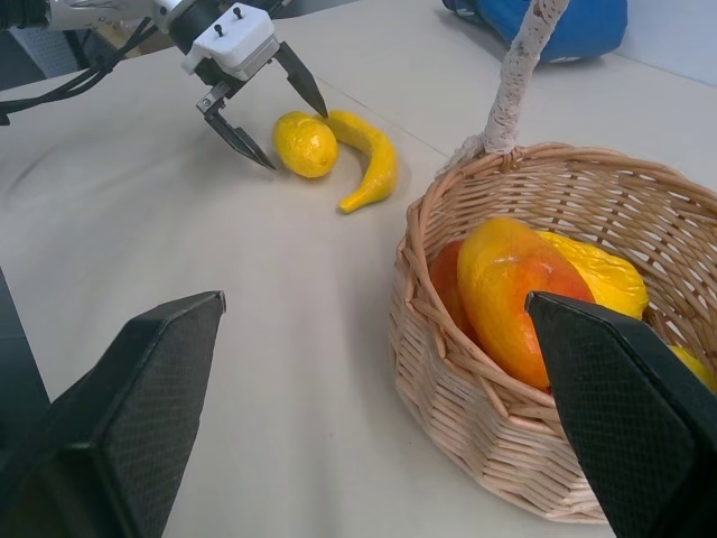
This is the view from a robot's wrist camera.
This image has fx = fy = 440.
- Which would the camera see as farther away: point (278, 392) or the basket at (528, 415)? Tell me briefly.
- Of point (278, 392) and the basket at (528, 415), the more remote from the camera is point (278, 392).
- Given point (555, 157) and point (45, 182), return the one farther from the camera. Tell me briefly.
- Of the two, point (555, 157) and point (45, 182), the farther is point (45, 182).
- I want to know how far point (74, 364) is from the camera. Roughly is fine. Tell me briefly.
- Seen from the camera, point (74, 364) lies at a depth of 29 cm.
